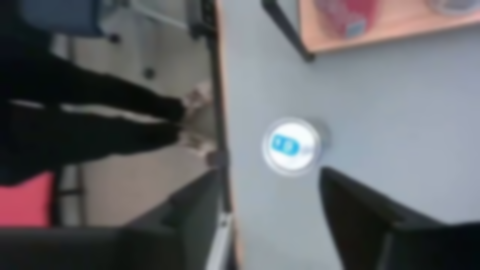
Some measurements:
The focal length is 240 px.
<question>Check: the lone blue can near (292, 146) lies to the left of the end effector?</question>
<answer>No.</answer>
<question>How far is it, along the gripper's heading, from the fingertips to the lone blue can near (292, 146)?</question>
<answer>10 cm.</answer>
